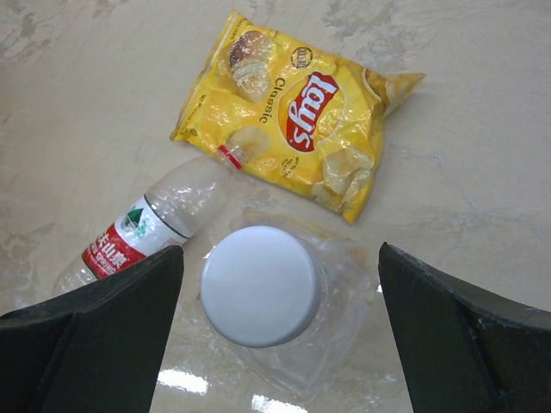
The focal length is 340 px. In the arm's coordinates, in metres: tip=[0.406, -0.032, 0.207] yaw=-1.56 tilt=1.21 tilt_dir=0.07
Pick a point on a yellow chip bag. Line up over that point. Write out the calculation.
Yellow chip bag: at (297, 112)
Going straight down, the gripper lands at: (279, 252)
Error right in the image ≈ -0.008 m (measured parallel to the ground, though from here the point appears right of the landing spot)
Error up in the image ≈ 0.177 m
Image right, in the arm's axes = (cos(yaw), sin(yaw)) = (cos(-1.56), sin(-1.56)) = (0.011, -1.000)
Image up, in the arm's axes = (-sin(yaw), cos(yaw)) = (1.000, 0.011)
Move = error right × image right + error up × image up = -0.008 × (0.011, -1.000) + 0.177 × (1.000, 0.011) = (0.177, 0.010) m
Target = tip + move = (0.406, -0.032) + (0.177, 0.010) = (0.583, -0.022) m
Distance to move = √(0.177² + 0.010²) = 0.177 m
Lined up to begin with (within 0.02 m)? 0.177 ≥ 0.02, so no
